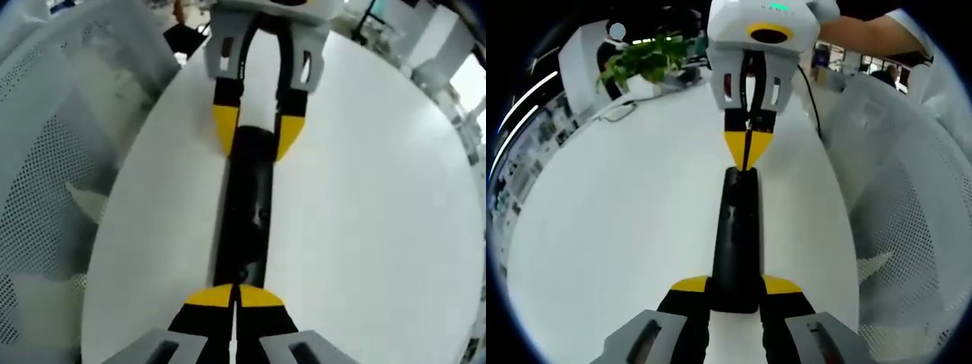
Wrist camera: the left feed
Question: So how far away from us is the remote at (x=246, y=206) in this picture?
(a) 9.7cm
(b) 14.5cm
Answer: (b) 14.5cm

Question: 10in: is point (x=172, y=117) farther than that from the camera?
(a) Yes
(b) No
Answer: (b) No

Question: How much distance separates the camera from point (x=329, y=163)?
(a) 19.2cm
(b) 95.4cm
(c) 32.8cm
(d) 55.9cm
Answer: (a) 19.2cm

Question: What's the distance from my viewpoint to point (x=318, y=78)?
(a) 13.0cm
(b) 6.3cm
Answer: (a) 13.0cm

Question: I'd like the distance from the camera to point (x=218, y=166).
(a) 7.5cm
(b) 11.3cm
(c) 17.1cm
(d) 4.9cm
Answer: (c) 17.1cm

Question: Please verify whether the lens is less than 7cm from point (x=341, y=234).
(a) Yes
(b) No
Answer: (b) No

